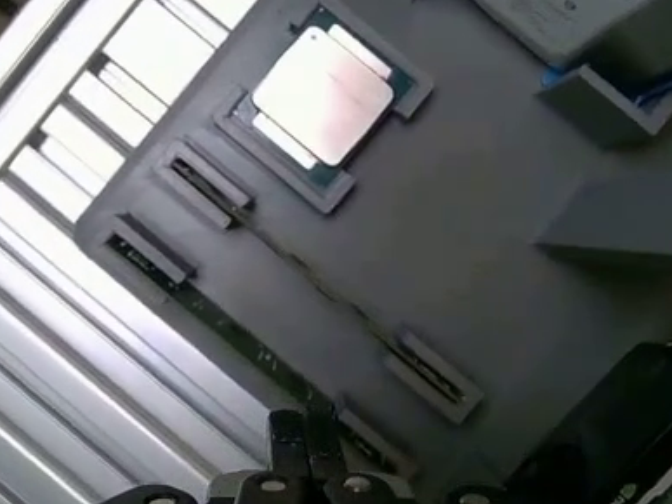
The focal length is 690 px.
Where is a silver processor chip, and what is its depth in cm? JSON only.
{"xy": [323, 94], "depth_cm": 25.4}
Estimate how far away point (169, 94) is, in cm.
27.9
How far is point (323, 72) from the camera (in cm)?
25.4
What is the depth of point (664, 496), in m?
0.191
